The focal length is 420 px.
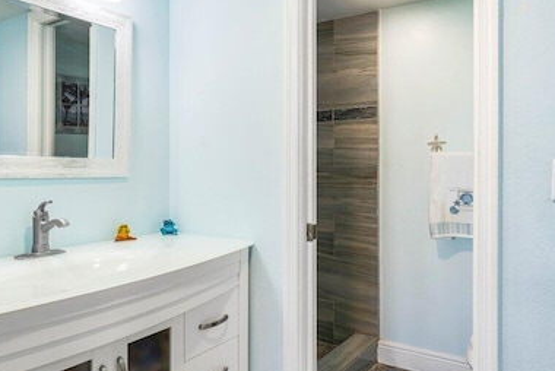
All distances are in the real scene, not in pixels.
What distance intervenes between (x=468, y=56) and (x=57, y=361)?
2279mm

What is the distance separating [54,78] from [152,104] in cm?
42

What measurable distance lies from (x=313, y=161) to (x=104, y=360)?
3.12 feet

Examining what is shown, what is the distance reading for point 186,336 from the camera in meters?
1.44

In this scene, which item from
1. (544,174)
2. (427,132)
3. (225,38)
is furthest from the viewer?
(427,132)

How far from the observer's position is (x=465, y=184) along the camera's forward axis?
2.20 metres

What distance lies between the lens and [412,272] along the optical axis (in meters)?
2.48

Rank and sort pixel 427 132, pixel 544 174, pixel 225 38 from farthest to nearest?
pixel 427 132 → pixel 225 38 → pixel 544 174

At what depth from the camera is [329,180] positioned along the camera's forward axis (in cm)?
282

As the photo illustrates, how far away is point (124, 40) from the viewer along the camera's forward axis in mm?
1797

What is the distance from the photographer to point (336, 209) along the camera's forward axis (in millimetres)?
2797

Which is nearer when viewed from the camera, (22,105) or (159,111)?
(22,105)

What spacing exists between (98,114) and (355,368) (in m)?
1.97

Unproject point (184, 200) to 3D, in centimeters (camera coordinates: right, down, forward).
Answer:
(-42, 7, 197)

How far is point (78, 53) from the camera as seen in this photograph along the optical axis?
1.66m

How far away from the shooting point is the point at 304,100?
62.8 inches

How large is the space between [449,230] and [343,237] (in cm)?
71

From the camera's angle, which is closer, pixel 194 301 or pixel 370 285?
pixel 194 301

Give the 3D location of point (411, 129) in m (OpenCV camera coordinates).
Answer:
(0.80, -0.34, 2.43)

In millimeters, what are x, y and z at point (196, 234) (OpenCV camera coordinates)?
(-360, 218, 1918)

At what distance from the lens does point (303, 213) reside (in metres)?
1.61

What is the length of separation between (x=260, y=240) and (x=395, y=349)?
1382mm

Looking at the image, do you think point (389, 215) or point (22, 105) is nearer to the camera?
point (22, 105)
